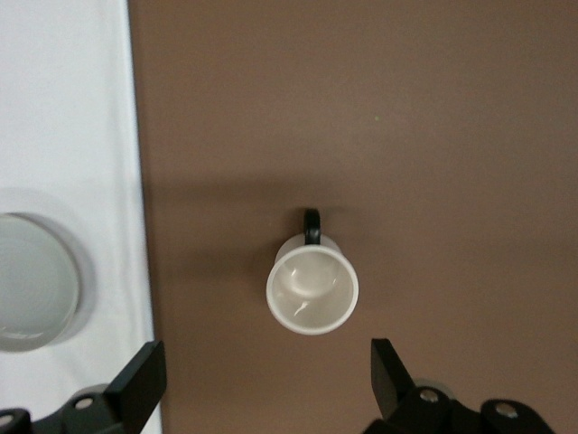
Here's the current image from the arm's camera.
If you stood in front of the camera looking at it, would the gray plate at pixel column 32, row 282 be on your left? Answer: no
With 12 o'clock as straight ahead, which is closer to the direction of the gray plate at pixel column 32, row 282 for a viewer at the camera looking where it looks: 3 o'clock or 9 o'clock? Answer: 9 o'clock
